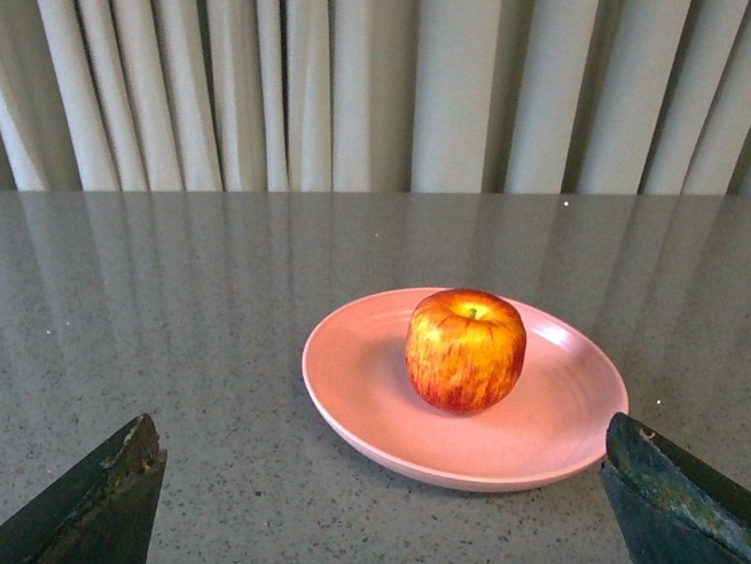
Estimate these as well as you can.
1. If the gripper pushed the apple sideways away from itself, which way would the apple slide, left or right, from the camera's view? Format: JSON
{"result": "right"}
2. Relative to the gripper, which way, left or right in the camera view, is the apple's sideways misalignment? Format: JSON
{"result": "right"}
